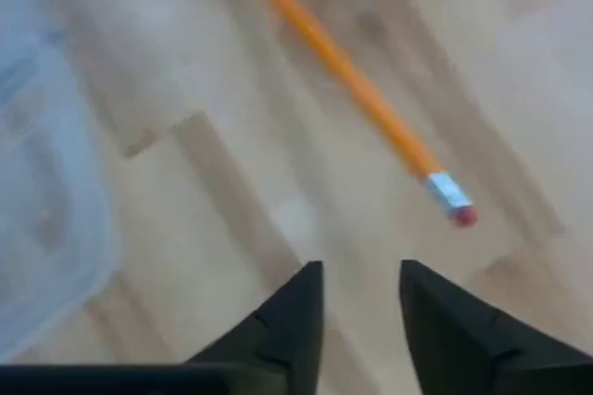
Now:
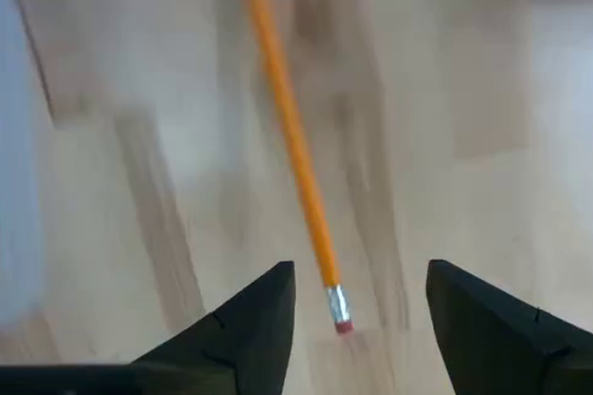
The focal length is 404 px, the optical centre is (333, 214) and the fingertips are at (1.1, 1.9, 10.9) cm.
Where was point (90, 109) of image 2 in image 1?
[156, 137]
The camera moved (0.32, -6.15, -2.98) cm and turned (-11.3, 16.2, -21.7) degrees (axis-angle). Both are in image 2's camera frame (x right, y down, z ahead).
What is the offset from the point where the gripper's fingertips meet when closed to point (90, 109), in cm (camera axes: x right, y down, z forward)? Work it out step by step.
Same point in image 1: (156, 137)
Lens distortion: small
Without the rotation = (156, 137) rotated by (11.3, -16.2, 21.7) degrees = (49, -76)
Parallax in y = -76 - 109 = -185 px
Pixels from centre = -76 - 214 = -290 px
Depth = (focal length · move down - pixels from centre · move ahead) / parallax = (404 · (-6.15) - (-290) · (-2.98)) / (-185) = (-2484.6 - 864.2) / (-185) = -3348.8 / (-185) = 18.1 cm
Right of the camera = (x - centre x) · depth / focal length = (90 - 333) · 18.1 / 404 = -10.9 cm
Down from the camera = (y - centre y) · depth / focal length = (109 - 214) · 18.1 / 404 = -4.7 cm
Offset = (right, down, depth) - fingertips = (-10.9, -4.7, 18.1) - (1.1, 1.9, 10.9) = (-12.0, -6.6, 7.2) cm
Between the fingers? no
